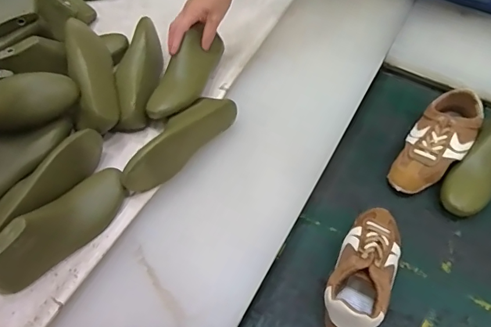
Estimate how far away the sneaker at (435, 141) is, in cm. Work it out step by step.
Edge pixels: (473, 91), (401, 192)
True span across the line of sight ≈ 23.1 cm
Span in the image = √((473 - 401)² + (192 - 91)²) = 124 px
Focal length ≈ 420 px
Distance from the camera = focal length · true span / span in the image = 420 · 23.1 / 124 = 78.2 cm
